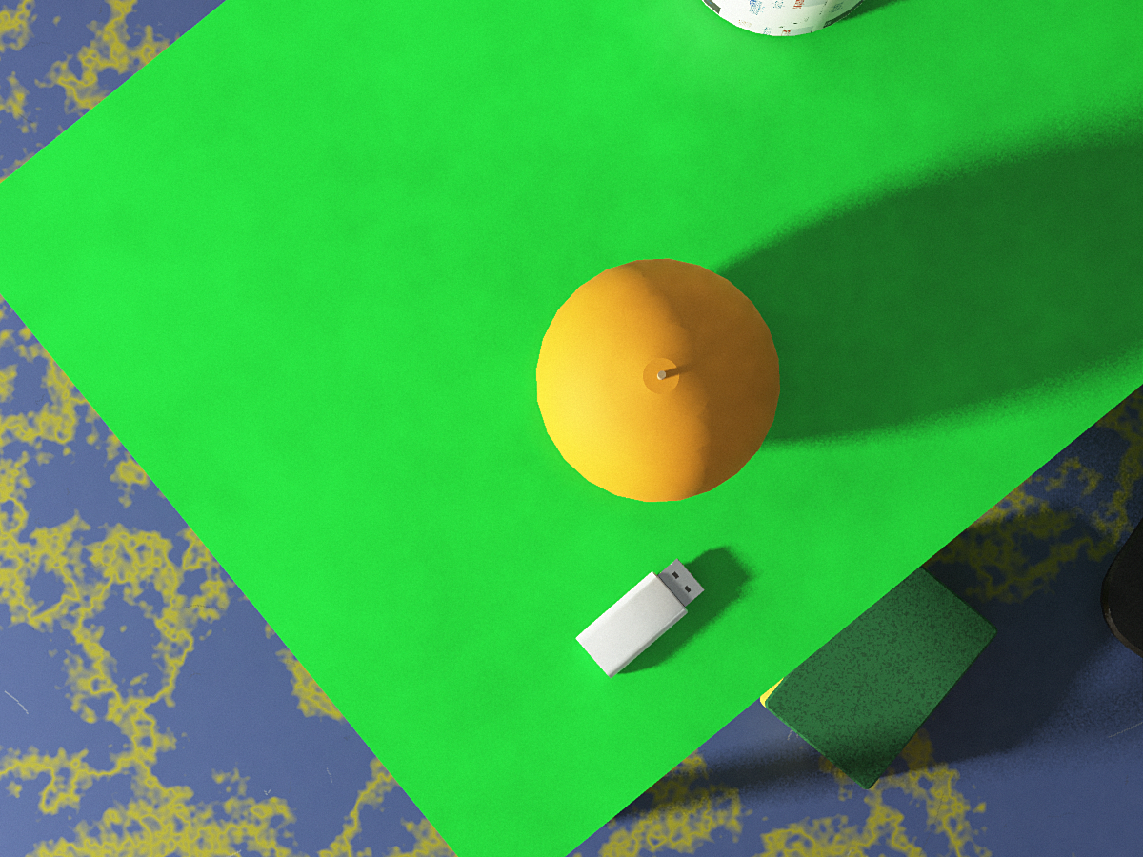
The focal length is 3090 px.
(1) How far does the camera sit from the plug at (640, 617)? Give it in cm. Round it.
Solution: 104 centimeters or so.
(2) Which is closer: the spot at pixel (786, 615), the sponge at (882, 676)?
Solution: The spot at pixel (786, 615) is the nearer one.
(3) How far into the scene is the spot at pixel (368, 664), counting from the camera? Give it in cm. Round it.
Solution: It's roughly 105 centimeters from the lens.
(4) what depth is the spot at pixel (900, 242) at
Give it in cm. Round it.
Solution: Somewhere near 105 centimeters.
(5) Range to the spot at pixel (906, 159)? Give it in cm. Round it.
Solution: Close to 105 centimeters.
